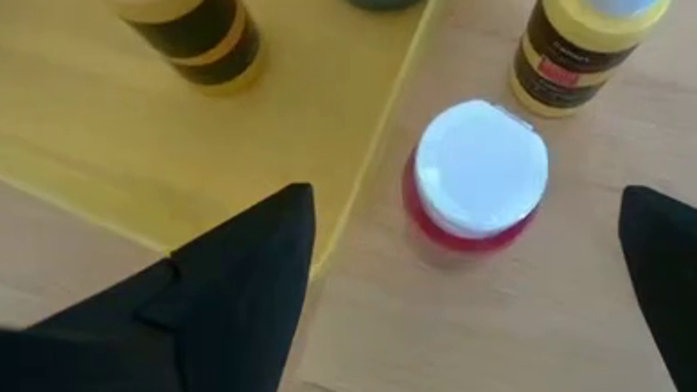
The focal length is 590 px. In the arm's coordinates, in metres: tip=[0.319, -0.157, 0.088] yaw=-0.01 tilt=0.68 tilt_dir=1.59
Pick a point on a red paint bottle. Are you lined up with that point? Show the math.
Red paint bottle: pixel (476, 173)
Where the gripper would land if lowered straight down: (473, 216)
Offset right in the image ≈ 0.001 m
Offset up in the image ≈ 0.009 m
Image right, in the arm's axes = (cos(yaw), sin(yaw)) = (cos(-0.01), sin(-0.01)) = (1.000, -0.010)
Image up, in the arm's axes = (-sin(yaw), cos(yaw)) = (0.010, 1.000)
Move = offset right × image right + offset up × image up = 0.001 × (1.000, -0.010) + 0.009 × (0.010, 1.000) = (0.001, 0.009) m
New position = tip + move = (0.319, -0.157) + (0.001, 0.009) = (0.320, -0.148) m
Length of the move = √(0.001² + 0.009²) = 0.009 m
Lined up (within 0.02 m)? 0.009 < 0.02, so yes
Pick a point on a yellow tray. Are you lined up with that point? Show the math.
Yellow tray: pixel (65, 133)
Where the gripper would land if lowered straight down: (473, 216)
Offset right in the image ≈ -0.147 m
Offset up in the image ≈ 0.045 m
Image right, in the arm's axes = (cos(yaw), sin(yaw)) = (cos(-0.01), sin(-0.01)) = (1.000, -0.010)
Image up, in the arm's axes = (-sin(yaw), cos(yaw)) = (0.010, 1.000)
Move = offset right × image right + offset up × image up = -0.147 × (1.000, -0.010) + 0.045 × (0.010, 1.000) = (-0.147, 0.046) m
New position = tip + move = (0.319, -0.157) + (-0.147, 0.046) = (0.172, -0.111) m
Length of the move = √((-0.147)² + 0.046²) = 0.154 m
Lined up (within 0.02 m)? 0.154 ≥ 0.02, so no
